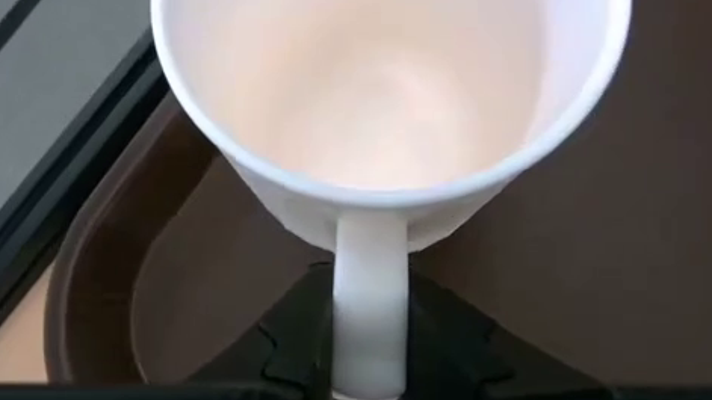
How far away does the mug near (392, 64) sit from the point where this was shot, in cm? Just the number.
15.3
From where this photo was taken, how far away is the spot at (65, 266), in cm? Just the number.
15.4
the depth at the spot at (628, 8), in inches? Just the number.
3.6
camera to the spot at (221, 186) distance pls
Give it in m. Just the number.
0.188
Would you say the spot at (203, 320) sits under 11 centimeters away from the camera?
no
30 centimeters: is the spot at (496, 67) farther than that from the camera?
no
